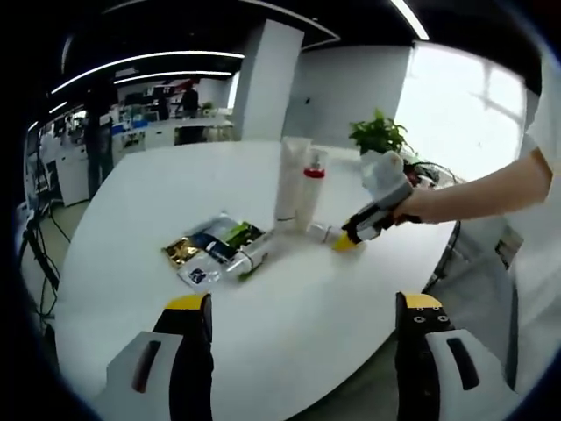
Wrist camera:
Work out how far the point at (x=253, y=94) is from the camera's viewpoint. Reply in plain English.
The point at (x=253, y=94) lies at roughly 2.175 meters from the camera.
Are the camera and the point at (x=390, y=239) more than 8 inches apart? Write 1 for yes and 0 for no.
1
